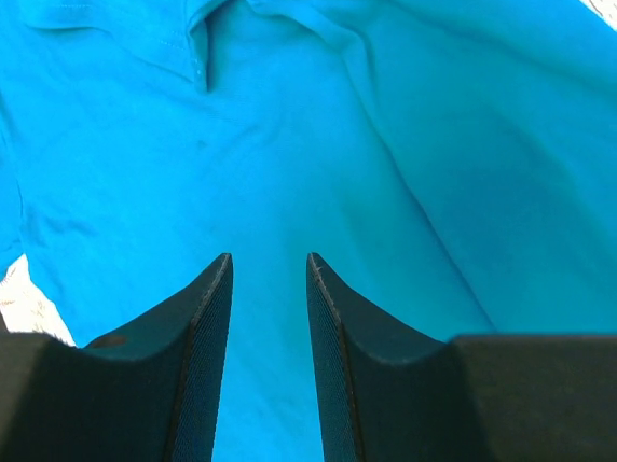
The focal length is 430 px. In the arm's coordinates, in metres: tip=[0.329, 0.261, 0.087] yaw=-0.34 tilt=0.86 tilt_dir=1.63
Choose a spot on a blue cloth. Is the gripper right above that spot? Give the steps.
Blue cloth: at (385, 109)
Where the gripper would land: (327, 234)
Gap right in the image ≈ 0.028 m
Gap up in the image ≈ 0.060 m
Image right, in the arm's axes = (cos(yaw), sin(yaw)) = (cos(-0.34), sin(-0.34)) = (0.943, -0.333)
Image up, in the arm's axes = (-sin(yaw), cos(yaw)) = (0.333, 0.943)
Move = gap right × image right + gap up × image up = 0.028 × (0.943, -0.333) + 0.060 × (0.333, 0.943) = (0.046, 0.047) m
New position = tip + move = (0.329, 0.261) + (0.046, 0.047) = (0.375, 0.308) m
Length of the move = √(0.046² + 0.047²) = 0.066 m
Lined up (within 0.02 m)? 0.066 ≥ 0.02, so no
